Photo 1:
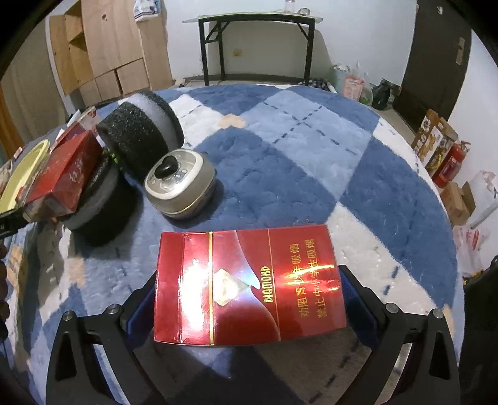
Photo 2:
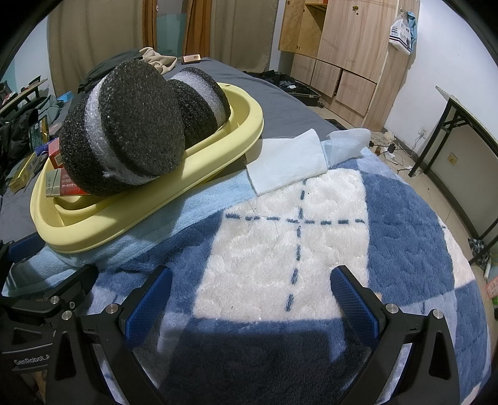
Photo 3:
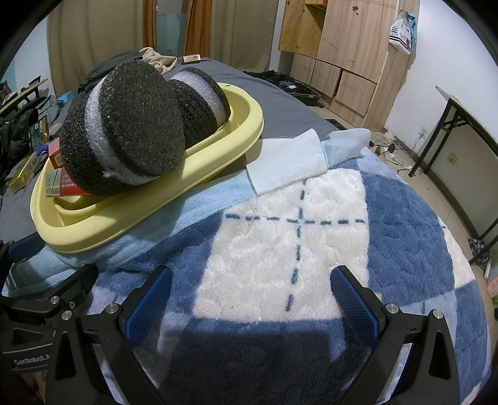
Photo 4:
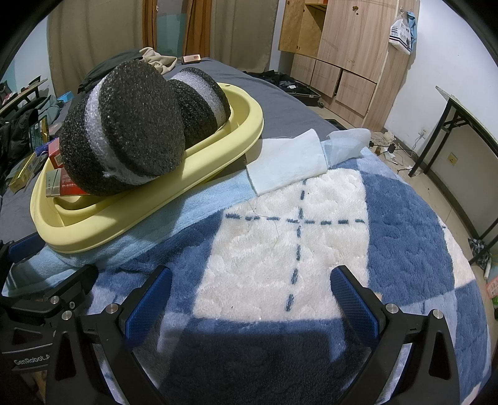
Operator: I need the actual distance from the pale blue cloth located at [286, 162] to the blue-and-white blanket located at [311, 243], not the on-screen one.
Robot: Roughly 7 centimeters
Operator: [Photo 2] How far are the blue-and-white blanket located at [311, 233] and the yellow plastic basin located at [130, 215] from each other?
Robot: Roughly 11 centimeters
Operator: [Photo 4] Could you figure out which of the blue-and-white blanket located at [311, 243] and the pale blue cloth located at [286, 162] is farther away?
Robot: The pale blue cloth
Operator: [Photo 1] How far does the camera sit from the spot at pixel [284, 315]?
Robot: Roughly 7 centimeters
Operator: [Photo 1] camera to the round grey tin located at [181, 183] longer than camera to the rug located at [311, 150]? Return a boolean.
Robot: False
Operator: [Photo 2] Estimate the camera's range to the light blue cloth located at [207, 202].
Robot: Roughly 13 centimeters
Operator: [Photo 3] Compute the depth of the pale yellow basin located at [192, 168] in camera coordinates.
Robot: Roughly 11 centimeters
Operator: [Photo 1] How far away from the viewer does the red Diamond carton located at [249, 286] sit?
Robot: Roughly 8 centimeters
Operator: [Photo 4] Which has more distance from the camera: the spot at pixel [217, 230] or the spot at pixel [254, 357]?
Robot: The spot at pixel [217, 230]
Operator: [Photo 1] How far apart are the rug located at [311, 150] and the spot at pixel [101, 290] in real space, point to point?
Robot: Roughly 21 centimeters
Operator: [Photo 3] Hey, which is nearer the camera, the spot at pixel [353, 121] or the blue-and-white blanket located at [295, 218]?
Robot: The blue-and-white blanket located at [295, 218]
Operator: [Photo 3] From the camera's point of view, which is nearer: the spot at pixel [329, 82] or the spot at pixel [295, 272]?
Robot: The spot at pixel [295, 272]
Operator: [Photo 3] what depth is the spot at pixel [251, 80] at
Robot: Roughly 34 centimeters
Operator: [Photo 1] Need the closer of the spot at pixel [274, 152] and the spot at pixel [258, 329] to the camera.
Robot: The spot at pixel [258, 329]
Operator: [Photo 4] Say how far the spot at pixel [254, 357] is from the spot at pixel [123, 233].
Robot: Roughly 10 centimeters
